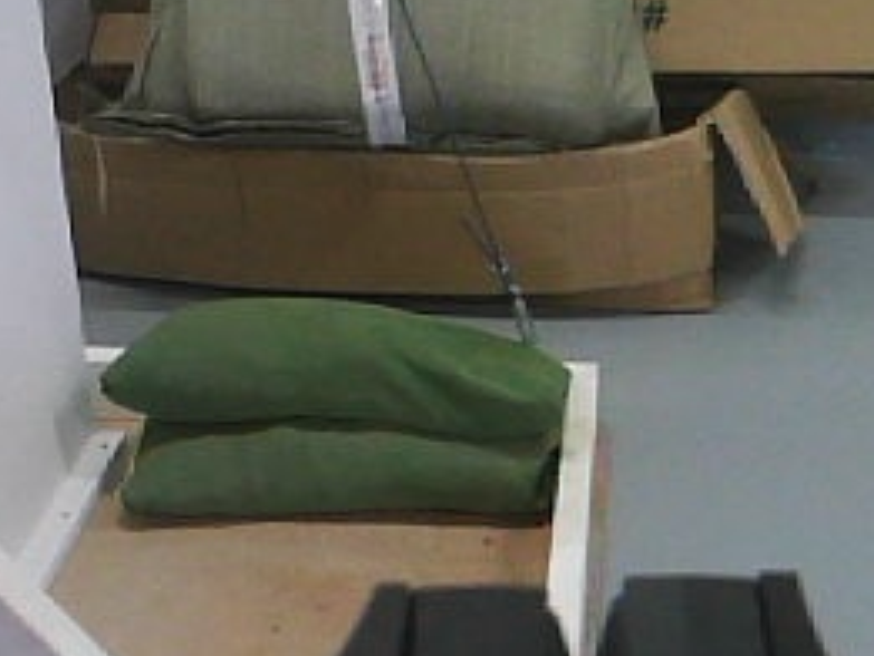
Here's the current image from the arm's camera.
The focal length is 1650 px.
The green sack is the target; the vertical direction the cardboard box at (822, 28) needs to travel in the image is down.
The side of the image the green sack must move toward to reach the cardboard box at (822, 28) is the right.
